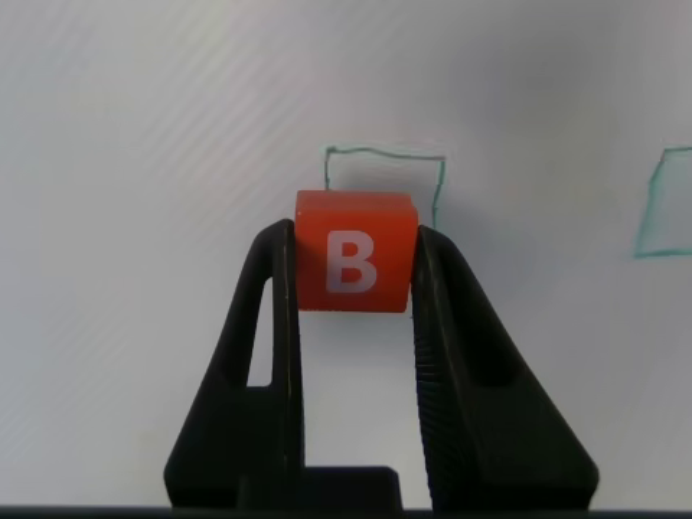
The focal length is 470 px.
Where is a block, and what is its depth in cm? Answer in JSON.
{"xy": [355, 224], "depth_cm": 11.4}
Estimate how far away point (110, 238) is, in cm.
18.0
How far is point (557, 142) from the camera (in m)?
0.15
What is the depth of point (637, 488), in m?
0.22
